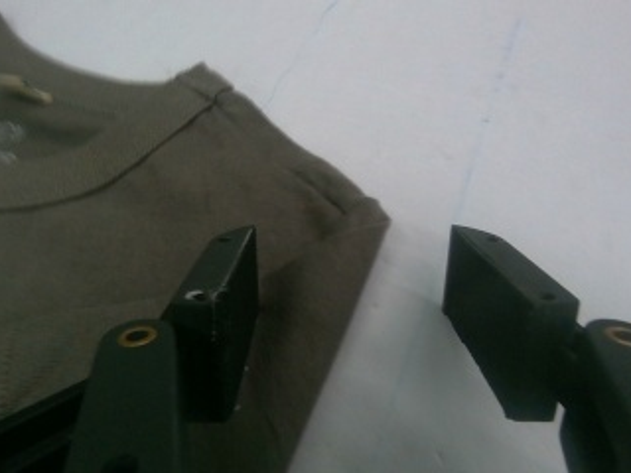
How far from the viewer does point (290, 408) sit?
3.36 inches

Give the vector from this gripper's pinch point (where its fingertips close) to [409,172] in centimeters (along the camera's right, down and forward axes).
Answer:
(2.1, -2.6, 2.0)

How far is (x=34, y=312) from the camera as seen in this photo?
0.100m

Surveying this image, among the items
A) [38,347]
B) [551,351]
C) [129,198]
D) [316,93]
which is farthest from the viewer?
[316,93]

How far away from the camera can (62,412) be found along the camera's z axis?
6.1cm

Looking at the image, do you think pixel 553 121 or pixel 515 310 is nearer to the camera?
pixel 515 310

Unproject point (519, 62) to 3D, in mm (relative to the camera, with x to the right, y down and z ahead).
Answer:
(73, -63, 153)

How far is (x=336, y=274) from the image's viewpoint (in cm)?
9.5

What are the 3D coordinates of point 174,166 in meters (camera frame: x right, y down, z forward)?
(-0.045, -0.022, 0.137)

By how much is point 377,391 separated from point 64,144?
131mm

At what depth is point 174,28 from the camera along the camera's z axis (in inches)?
7.03

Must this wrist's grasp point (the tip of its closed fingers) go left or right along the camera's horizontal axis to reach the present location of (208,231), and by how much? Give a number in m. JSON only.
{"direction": "left", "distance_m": 0.036}

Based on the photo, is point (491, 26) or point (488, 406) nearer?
point (488, 406)

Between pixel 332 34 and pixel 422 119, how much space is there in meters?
0.056

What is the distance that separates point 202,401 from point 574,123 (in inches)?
5.43

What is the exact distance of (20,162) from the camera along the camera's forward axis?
14.0cm

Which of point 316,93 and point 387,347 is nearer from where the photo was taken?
point 387,347

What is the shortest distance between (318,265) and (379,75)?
90 mm

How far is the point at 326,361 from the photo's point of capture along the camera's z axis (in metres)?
0.094

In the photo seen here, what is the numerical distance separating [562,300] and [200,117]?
4.84 inches

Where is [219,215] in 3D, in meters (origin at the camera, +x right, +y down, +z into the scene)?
(-0.025, -0.005, 0.113)

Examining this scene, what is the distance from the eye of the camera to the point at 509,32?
0.530 feet

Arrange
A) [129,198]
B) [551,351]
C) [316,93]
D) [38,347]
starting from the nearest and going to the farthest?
[551,351]
[38,347]
[129,198]
[316,93]

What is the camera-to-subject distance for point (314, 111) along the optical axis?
14.8cm

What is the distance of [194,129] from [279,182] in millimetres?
46

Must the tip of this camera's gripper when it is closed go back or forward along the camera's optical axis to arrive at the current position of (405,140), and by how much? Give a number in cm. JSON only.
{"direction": "forward", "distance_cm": 2.7}

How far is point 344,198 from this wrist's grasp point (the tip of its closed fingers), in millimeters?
23
